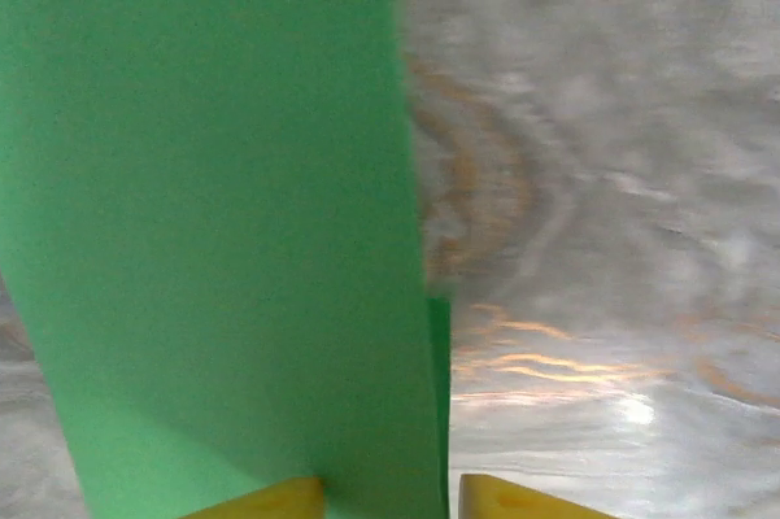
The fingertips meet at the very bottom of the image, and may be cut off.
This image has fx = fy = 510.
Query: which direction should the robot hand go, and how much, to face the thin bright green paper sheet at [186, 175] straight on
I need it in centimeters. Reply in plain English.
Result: The offset is 4.1 cm to the left and 5.3 cm up.
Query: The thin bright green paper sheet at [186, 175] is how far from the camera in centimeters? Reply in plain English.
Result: It's roughly 10.1 cm from the lens.
